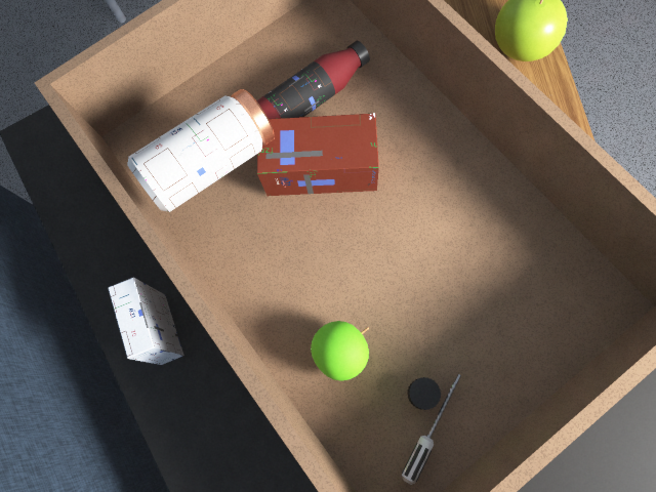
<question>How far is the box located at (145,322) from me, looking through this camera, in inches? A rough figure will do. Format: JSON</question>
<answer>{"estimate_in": 20}</answer>
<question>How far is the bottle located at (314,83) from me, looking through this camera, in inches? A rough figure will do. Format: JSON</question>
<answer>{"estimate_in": 24}</answer>
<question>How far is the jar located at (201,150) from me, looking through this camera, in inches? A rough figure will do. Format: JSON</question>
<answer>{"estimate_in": 20}</answer>
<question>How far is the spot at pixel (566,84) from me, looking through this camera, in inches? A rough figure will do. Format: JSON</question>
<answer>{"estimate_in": 26}</answer>
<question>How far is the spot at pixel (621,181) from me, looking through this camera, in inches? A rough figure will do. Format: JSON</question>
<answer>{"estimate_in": 19}</answer>
